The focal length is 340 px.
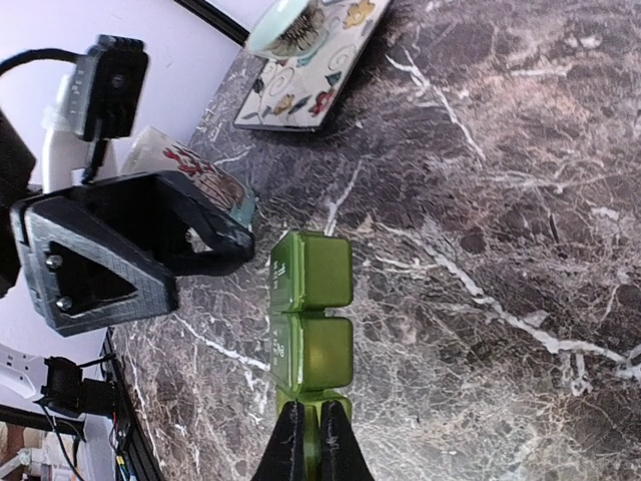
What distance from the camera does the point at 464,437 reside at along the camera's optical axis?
5.86 inches

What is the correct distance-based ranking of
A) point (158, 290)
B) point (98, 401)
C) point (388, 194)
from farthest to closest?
point (98, 401) > point (388, 194) > point (158, 290)

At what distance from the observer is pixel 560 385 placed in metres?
0.125

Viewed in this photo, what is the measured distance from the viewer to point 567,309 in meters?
0.136

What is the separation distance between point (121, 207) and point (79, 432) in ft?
2.564

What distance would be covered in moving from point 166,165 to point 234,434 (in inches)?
9.82

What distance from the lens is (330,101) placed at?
0.306 metres

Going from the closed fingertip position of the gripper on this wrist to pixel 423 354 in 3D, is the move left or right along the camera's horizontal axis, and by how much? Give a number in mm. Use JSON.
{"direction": "right", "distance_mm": 65}

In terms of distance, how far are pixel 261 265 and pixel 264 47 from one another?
0.244 meters

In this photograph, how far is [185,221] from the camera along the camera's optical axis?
0.176 metres

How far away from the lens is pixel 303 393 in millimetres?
107

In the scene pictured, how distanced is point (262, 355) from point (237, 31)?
27.19 inches

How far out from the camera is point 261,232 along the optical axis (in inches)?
13.40

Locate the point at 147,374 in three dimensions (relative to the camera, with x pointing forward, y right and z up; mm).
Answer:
(433, -237, -192)

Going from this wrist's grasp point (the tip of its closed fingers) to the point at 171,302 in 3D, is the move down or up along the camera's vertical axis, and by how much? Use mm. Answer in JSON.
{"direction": "up", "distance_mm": 29}

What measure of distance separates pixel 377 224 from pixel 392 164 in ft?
0.161

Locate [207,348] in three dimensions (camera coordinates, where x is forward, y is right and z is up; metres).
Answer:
(0.343, -0.110, -0.114)

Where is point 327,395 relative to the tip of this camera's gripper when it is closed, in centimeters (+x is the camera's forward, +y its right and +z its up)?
(1.5, 0.5, 0.0)

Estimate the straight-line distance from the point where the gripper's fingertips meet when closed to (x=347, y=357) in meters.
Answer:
0.025

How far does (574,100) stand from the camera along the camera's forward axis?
0.159 m

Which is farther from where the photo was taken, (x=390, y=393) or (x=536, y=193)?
(x=390, y=393)

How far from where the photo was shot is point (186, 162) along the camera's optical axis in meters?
0.305

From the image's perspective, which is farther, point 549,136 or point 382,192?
point 382,192

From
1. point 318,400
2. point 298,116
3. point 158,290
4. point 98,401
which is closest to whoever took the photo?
point 318,400

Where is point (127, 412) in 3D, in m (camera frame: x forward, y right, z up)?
(0.429, -0.280, -0.261)

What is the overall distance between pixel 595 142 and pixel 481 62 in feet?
0.376

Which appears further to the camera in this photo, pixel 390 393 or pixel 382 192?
pixel 382 192
